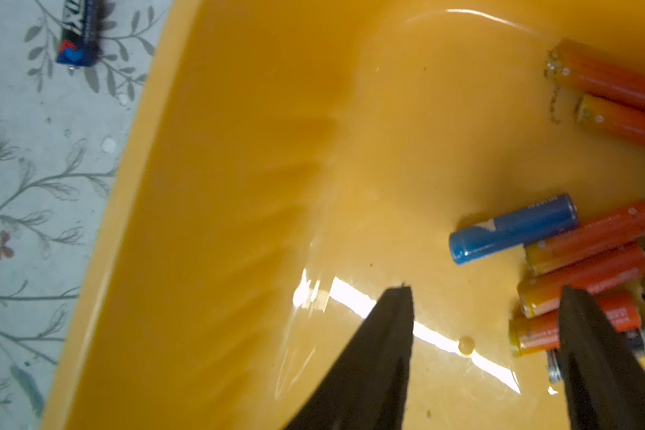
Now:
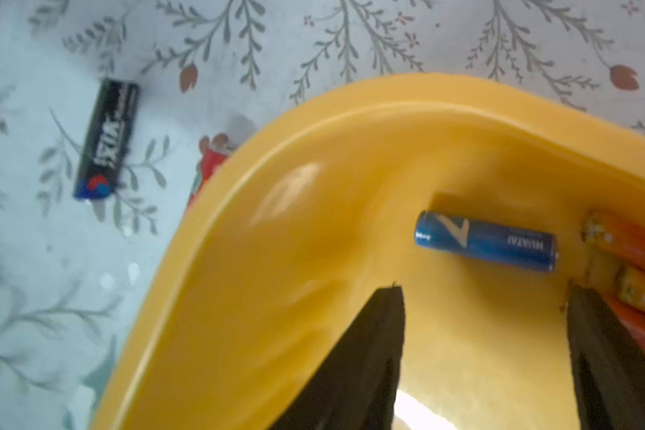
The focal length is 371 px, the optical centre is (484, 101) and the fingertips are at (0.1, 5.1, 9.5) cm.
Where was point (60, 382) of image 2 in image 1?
[80, 236]
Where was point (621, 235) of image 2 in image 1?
[577, 68]
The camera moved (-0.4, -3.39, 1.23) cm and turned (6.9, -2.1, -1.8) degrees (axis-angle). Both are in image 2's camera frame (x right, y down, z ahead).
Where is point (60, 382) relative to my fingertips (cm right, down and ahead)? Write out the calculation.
Match in image 1: (80, 236)
Lens distortion: small
Without the rotation = (80, 236) rotated by (-6.9, 2.1, 1.8) degrees = (85, 270)
Disparity in y = 270 − 382 = -112 px
Pixels from centre = 270 − 101 = 169 px
Depth = (focal length × move down − pixels from centre × move ahead) ÷ disparity = (371 × (-3.39) − 169 × 1.23) ÷ (-112) = (-1257.69 − 207.87) ÷ (-112) = -1465.56 ÷ (-112) = 13.1 cm
Right of the camera ≈ -15.0 cm
Down from the camera ≈ 9.3 cm
From the fingertips = (right, down, depth) − fingertips = (-15.0, 9.3, 13.1) − (0.1, 5.1, 9.5) = (-15.1, 4.2, 3.6) cm
Between the fingers? no
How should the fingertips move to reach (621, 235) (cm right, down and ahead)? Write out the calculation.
Match in image 1: (577, 68)
Lens distortion: small, but non-square pixels can throw off triangulation
Depth ≈ 11.0 cm
Right of the camera ≈ 4.1 cm
Down from the camera ≈ 3.7 cm
From the fingertips = (right, down, depth) − fingertips = (4.1, 3.7, 11.0) − (0.1, 5.1, 9.5) = (4.0, -1.4, 1.5) cm
Between the fingers? no
